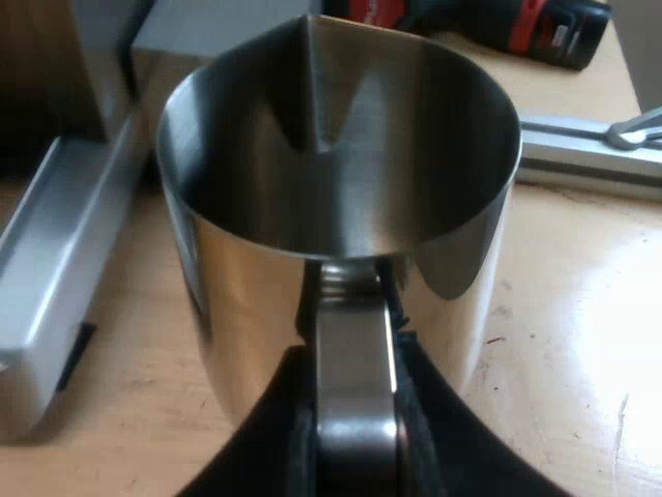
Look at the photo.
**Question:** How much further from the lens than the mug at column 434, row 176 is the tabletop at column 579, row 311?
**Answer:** 14.2 centimeters

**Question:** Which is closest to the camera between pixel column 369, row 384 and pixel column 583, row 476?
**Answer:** pixel column 369, row 384

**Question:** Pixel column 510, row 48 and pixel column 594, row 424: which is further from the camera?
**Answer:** pixel column 510, row 48

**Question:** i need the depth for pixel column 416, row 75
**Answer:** 18.0 centimeters

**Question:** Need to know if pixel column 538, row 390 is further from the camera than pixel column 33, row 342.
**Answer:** yes

